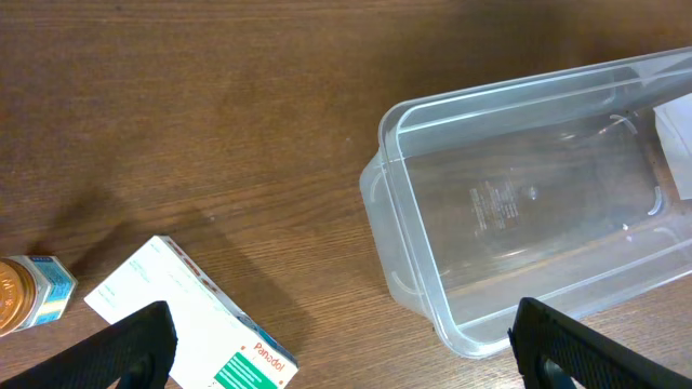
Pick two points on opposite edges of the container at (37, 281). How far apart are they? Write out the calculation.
True size ≈ 3.7 cm
Edge pixels: (38, 256), (38, 324)
Size in pixels = 324 - 256 = 68 px
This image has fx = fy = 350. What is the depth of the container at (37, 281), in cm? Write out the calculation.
Depth = focal length * true size / size in pixels = 350 * 3.7 / 68 = 19.0 cm
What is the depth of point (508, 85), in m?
0.20
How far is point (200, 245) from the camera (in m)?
0.24
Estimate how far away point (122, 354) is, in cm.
7.3
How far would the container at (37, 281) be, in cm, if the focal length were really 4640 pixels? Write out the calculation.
Depth = focal length * true size / size in pixels = 4640 * 3.7 / 68 = 252.5 cm
